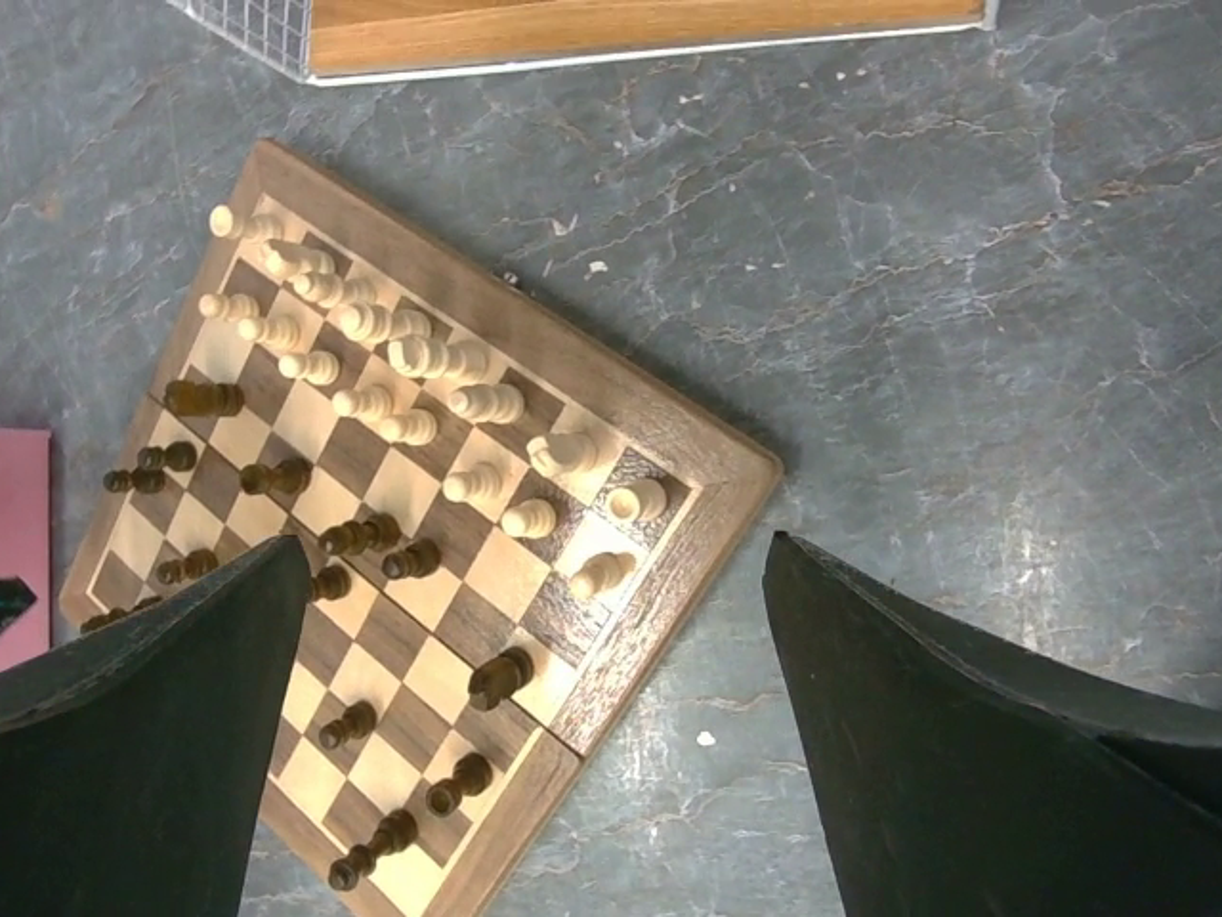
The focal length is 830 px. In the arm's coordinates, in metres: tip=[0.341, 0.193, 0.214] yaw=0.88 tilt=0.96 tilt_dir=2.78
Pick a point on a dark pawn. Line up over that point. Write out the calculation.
Dark pawn: pixel (472, 772)
Spot straight below the gripper: (731, 505)
Offset right in the picture ≈ -0.109 m
Offset up in the picture ≈ -0.115 m
Picture right, in the arm's axes = (cos(yaw), sin(yaw)) = (cos(0.88), sin(0.88)) = (0.637, 0.771)
Picture up, in the arm's axes = (-sin(yaw), cos(yaw)) = (-0.771, 0.637)
Move = offset right × picture right + offset up × picture up = -0.109 × (0.637, 0.771) + (-0.115) × (-0.771, 0.637) = (0.019, -0.157) m
Goal = tip + move = (0.341, 0.193) + (0.019, -0.157) = (0.360, 0.036) m
Length of the move = √(0.019² + (-0.157)²) = 0.158 m
Lined up already (within 0.02 m)? 0.158 ≥ 0.02, so no
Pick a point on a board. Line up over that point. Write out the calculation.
Board: pixel (398, 640)
Spot straight below the gripper: (731, 505)
Offset right in the picture ≈ -0.149 m
Offset up in the picture ≈ -0.063 m
Picture right, in the arm's axes = (cos(yaw), sin(yaw)) = (cos(0.88), sin(0.88)) = (0.637, 0.771)
Picture up, in the arm's axes = (-sin(yaw), cos(yaw)) = (-0.771, 0.637)
Move = offset right × picture right + offset up × picture up = -0.149 × (0.637, 0.771) + (-0.063) × (-0.771, 0.637) = (-0.046, -0.155) m
Goal = tip + move = (0.341, 0.193) + (-0.046, -0.155) = (0.295, 0.038) m
Length of the move = √((-0.046)² + (-0.155)²) = 0.162 m
Lined up already (within 0.02 m)? 0.162 ≥ 0.02, so no
